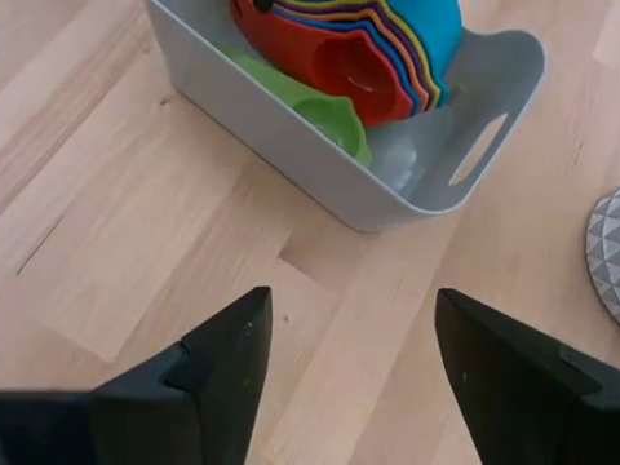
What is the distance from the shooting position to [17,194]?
0.220 metres

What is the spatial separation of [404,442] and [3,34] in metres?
0.326

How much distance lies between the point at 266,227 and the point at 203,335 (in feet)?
0.593

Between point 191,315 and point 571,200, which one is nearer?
point 191,315

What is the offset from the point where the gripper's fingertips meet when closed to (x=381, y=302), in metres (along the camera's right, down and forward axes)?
(0.031, 0.024, 0.143)

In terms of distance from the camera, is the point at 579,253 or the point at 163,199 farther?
the point at 579,253

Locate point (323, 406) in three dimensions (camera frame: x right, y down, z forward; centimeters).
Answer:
(0.7, 9.3, 22.5)

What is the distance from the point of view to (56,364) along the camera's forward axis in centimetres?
19.9

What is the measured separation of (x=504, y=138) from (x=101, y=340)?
0.225 metres

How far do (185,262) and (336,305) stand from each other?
8.9cm

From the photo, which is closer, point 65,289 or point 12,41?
point 65,289

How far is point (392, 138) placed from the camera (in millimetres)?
282

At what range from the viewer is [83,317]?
0.684ft

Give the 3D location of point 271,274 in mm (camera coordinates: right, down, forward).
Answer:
(-22, 24, 242)

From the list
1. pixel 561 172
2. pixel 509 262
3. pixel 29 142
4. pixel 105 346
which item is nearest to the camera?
pixel 105 346

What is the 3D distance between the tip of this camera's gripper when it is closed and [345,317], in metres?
0.139

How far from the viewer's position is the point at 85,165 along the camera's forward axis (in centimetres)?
23.5

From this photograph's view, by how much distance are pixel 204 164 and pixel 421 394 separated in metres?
0.185

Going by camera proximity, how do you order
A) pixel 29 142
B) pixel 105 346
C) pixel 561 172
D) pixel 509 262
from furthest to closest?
pixel 561 172 > pixel 509 262 > pixel 29 142 > pixel 105 346

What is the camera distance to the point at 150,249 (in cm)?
23.0

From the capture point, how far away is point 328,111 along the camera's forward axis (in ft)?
0.772

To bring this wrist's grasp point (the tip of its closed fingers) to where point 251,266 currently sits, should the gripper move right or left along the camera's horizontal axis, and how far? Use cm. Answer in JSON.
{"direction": "left", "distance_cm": 4.5}

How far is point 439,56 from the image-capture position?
22.2 cm

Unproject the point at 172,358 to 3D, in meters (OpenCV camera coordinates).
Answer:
(-0.021, 0.019, 0.065)

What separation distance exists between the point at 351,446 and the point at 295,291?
3.49 inches

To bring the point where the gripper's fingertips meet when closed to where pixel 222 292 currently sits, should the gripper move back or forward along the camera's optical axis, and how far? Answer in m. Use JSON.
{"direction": "forward", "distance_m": 0.124}

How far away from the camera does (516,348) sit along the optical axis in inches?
2.69
